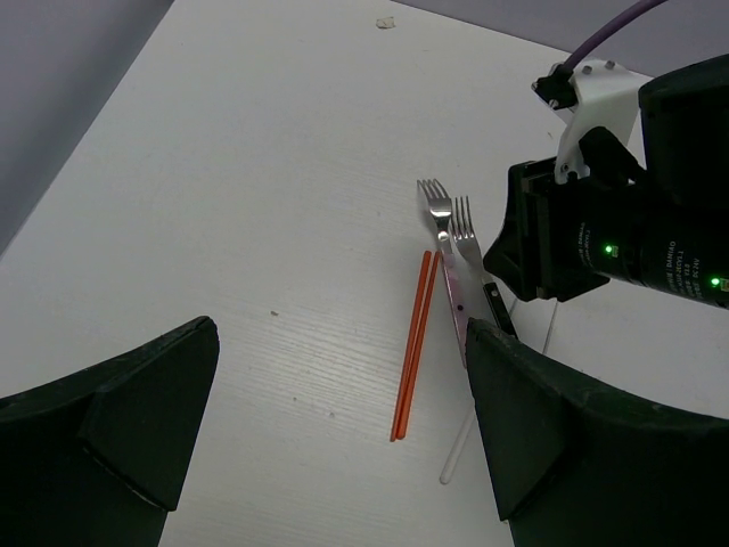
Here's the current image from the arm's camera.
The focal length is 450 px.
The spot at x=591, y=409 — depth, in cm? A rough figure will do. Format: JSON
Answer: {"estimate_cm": 7}
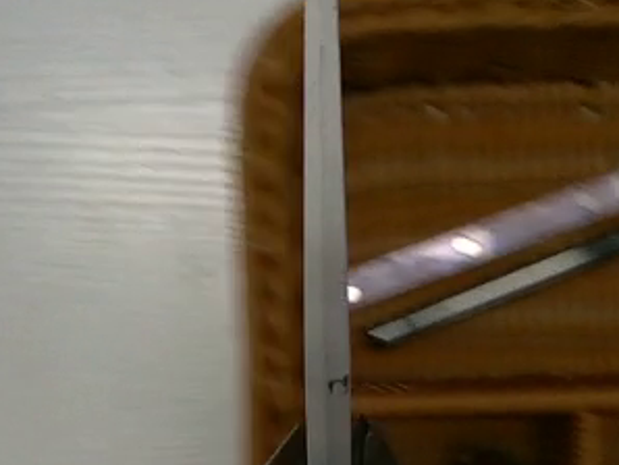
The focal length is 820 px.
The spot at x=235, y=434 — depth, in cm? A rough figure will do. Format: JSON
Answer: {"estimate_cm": 30}
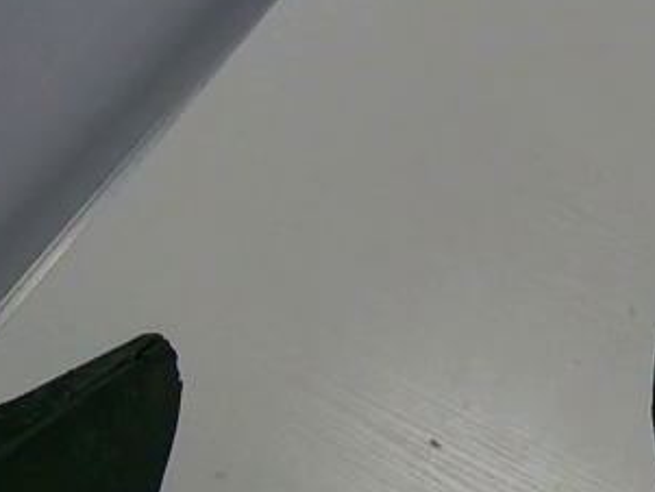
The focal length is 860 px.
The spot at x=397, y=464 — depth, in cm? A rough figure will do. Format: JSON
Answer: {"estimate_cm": 48}
